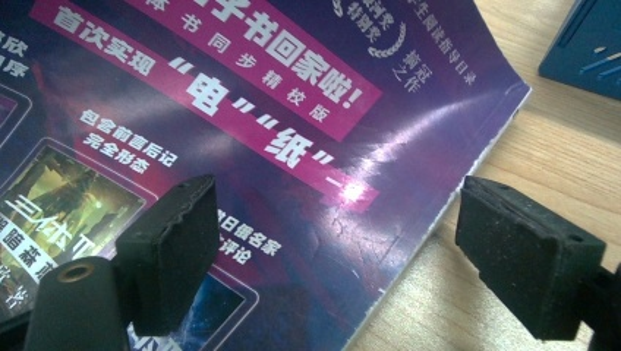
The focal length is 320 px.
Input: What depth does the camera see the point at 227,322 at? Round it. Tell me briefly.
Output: Somewhere near 0.08 meters.
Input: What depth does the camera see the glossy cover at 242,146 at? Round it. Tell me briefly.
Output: Somewhere near 0.10 meters.
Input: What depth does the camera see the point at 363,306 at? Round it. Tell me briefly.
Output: Somewhere near 0.08 meters.
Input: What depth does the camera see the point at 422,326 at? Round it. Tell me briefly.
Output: Somewhere near 0.09 meters.
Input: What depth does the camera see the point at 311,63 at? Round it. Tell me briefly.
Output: Somewhere near 0.11 meters.
